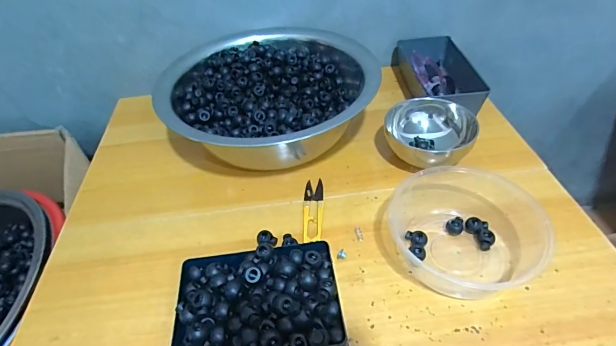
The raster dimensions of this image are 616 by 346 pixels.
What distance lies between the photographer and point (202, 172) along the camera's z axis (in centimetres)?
51.9

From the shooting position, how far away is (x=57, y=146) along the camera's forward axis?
635 mm

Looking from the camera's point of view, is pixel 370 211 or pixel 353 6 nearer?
pixel 370 211

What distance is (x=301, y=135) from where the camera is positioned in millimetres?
433

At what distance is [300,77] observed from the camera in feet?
1.856

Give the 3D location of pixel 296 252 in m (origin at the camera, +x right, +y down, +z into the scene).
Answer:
(-0.011, 0.075, 0.369)

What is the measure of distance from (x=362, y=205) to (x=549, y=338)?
21.7 cm

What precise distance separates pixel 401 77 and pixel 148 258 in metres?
0.477

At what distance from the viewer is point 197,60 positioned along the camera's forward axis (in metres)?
0.562

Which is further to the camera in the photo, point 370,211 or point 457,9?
point 457,9

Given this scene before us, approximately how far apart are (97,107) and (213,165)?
29.3 cm

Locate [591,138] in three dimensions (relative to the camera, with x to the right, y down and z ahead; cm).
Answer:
(62.7, -7.6, 85.9)

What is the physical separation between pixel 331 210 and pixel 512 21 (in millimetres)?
479

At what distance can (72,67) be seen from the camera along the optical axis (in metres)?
0.617

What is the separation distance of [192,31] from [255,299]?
1.451 feet

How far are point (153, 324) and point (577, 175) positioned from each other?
3.247 ft

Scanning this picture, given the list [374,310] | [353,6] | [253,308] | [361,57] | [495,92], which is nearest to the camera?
[253,308]

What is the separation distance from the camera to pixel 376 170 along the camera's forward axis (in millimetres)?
500

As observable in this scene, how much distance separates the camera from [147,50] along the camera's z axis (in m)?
0.614

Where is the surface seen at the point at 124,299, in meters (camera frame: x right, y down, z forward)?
(-0.181, 0.125, 0.383)

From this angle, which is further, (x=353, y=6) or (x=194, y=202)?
(x=353, y=6)

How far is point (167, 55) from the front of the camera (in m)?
0.620

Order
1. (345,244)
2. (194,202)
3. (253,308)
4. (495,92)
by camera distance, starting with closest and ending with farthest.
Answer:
(253,308)
(345,244)
(194,202)
(495,92)
